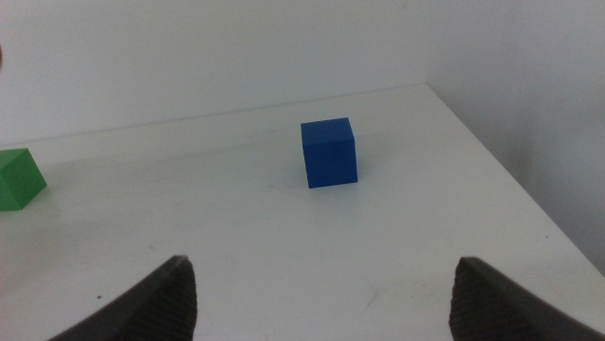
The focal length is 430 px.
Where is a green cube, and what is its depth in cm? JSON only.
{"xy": [19, 180], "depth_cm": 47.0}
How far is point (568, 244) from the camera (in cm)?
32.7
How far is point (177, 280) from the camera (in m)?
0.101
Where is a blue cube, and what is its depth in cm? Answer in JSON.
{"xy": [329, 152], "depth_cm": 41.4}
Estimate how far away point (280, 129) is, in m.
0.572
